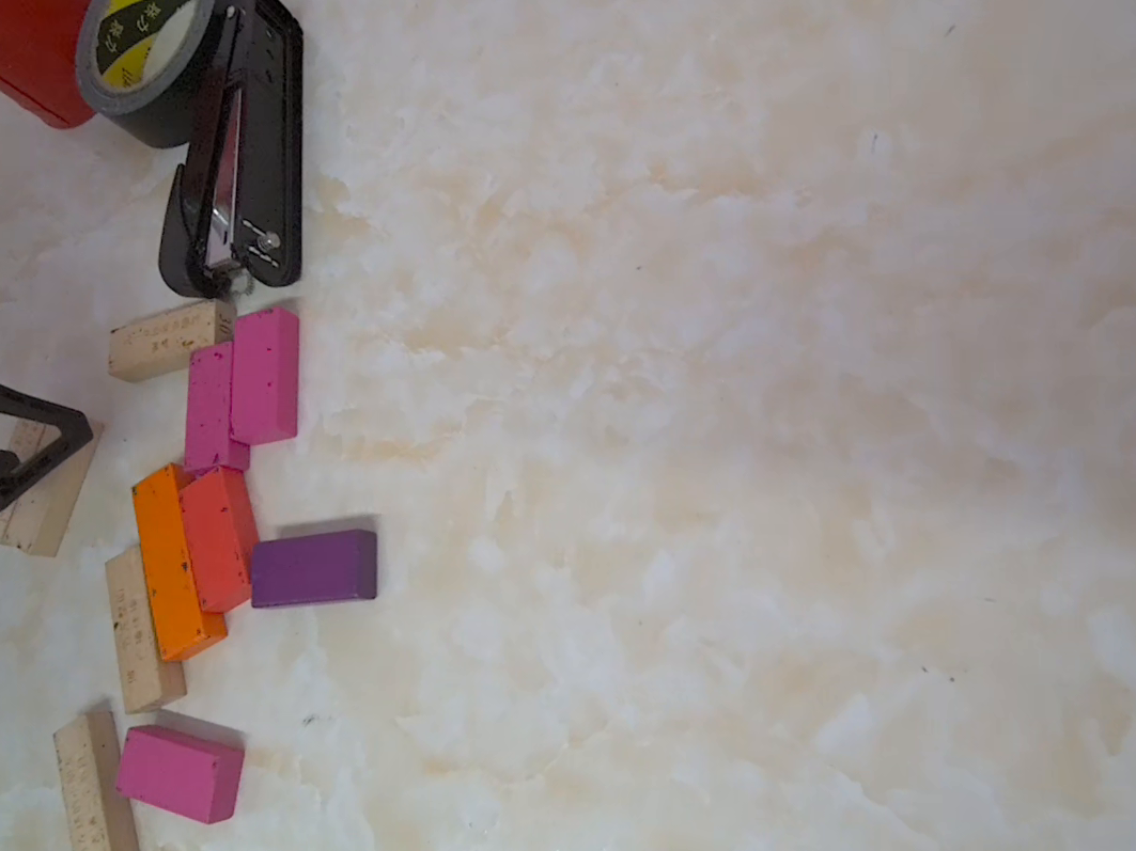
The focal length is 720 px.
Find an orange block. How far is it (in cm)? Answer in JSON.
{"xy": [188, 630], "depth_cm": 34.3}
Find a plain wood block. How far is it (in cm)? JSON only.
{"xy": [152, 346], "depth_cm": 38.2}
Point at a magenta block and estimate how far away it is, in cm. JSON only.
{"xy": [181, 773], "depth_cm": 33.0}
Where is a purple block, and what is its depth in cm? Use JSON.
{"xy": [309, 568], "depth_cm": 32.4}
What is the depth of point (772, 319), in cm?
28.4
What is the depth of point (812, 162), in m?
0.29
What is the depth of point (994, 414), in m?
0.25
